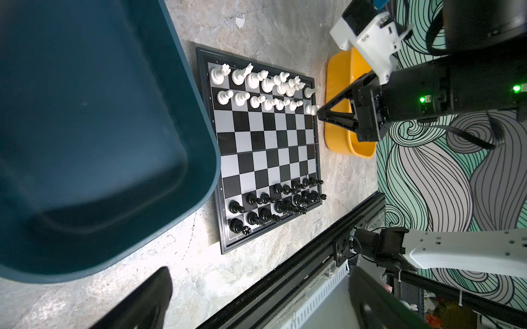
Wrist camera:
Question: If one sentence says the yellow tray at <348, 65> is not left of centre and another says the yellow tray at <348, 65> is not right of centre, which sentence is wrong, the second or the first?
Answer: The second

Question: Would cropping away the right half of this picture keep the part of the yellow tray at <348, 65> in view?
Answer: No

